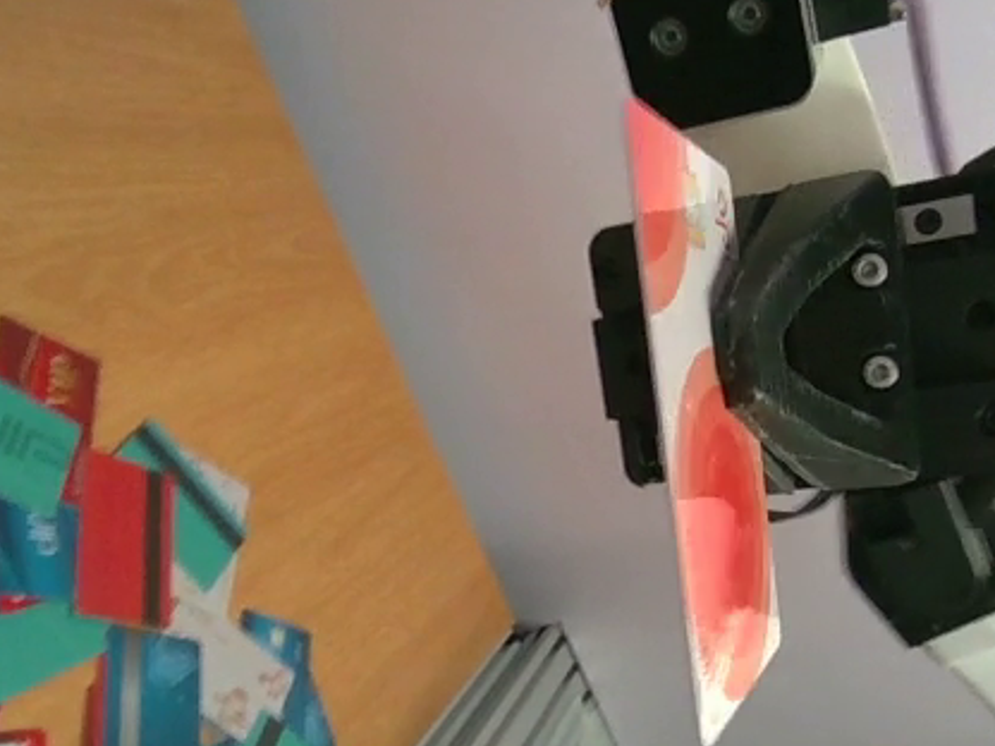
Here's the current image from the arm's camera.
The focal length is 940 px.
Could you tell me the width of the red VIP card at (x=130, y=500)?
A: 4.7 cm
B: 2.7 cm
A
How far does the camera sit from the red VIP card at (x=130, y=500)?
A: 47.7 cm
B: 24.1 cm
A
I'm curious how long the red VIP card at (x=130, y=500) is.
A: 14.9 cm
B: 8.4 cm
B
